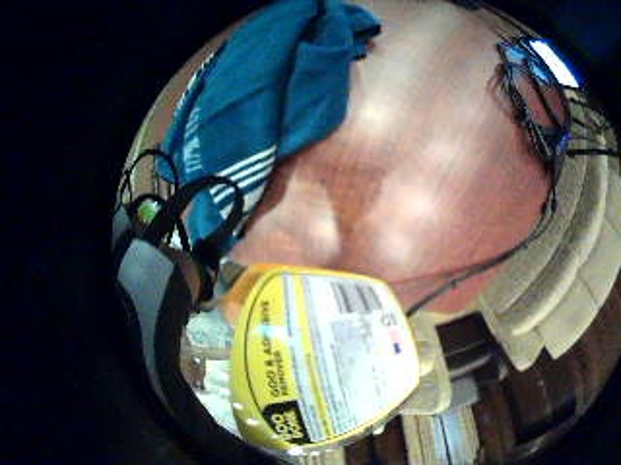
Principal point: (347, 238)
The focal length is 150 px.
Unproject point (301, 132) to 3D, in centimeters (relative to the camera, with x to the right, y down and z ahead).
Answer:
(-3.5, -8.2, 9.5)

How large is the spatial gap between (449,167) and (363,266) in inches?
5.52

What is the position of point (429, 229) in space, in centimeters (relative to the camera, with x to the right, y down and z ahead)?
(8.5, -0.9, 13.9)

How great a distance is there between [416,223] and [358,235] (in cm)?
6.1

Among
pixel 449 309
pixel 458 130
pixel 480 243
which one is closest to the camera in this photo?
pixel 458 130

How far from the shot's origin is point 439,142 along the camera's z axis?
0.10 meters

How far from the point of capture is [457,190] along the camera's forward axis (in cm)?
11.6

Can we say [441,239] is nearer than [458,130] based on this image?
No

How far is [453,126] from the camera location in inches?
3.48

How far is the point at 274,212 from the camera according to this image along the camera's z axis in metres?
0.15

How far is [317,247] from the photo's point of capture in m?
0.17

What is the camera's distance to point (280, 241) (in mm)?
175

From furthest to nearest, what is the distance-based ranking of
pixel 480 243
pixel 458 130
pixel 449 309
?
pixel 449 309, pixel 480 243, pixel 458 130

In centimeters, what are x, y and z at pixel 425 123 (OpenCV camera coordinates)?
(6.6, -9.7, 9.2)

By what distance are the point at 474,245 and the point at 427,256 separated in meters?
0.06

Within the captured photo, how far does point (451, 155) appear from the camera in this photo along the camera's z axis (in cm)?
10.2

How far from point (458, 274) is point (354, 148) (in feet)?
0.64

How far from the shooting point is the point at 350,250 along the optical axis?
167mm

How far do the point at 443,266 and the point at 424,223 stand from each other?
69 mm

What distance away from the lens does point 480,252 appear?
139 mm

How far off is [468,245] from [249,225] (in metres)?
0.27

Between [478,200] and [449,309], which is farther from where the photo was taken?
[449,309]

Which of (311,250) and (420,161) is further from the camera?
(311,250)
